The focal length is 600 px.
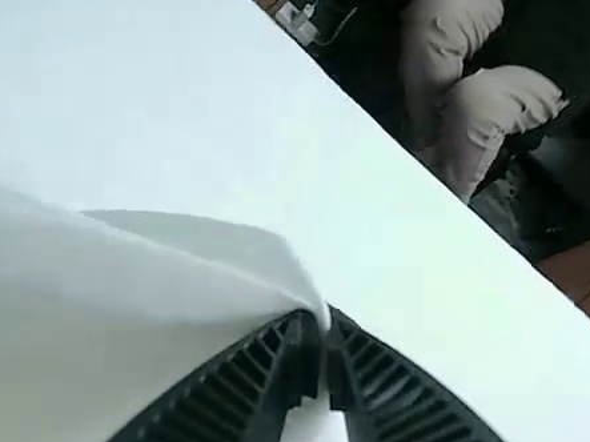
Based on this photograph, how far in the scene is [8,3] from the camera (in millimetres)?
281

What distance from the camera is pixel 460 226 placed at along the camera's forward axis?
0.456 metres

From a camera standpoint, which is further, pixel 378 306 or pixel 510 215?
pixel 510 215

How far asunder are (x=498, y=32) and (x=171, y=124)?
103.9 centimetres

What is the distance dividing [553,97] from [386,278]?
937 millimetres

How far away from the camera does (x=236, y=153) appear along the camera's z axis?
1.094 feet

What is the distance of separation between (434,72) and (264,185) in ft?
3.054

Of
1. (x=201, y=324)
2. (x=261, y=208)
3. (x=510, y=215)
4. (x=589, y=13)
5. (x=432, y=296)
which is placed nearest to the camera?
(x=201, y=324)

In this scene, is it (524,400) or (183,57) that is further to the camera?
(524,400)

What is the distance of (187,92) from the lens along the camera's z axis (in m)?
0.330

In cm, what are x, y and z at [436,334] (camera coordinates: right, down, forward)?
(9.1, 7.3, 37.7)

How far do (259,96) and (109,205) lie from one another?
0.433ft

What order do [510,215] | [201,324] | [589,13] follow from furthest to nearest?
[510,215] > [589,13] > [201,324]

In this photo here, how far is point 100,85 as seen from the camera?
0.966 ft

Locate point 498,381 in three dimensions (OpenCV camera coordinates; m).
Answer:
(0.139, 0.110, 0.398)

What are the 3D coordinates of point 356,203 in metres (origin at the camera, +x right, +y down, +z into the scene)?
(0.039, -0.012, 0.384)

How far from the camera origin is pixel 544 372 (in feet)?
1.444

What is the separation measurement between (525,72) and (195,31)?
0.947 meters

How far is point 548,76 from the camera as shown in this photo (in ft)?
3.765

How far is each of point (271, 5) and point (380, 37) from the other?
34.3cm

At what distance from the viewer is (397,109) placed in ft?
4.439

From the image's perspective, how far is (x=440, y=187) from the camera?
1.521 ft

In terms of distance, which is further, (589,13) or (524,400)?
(589,13)
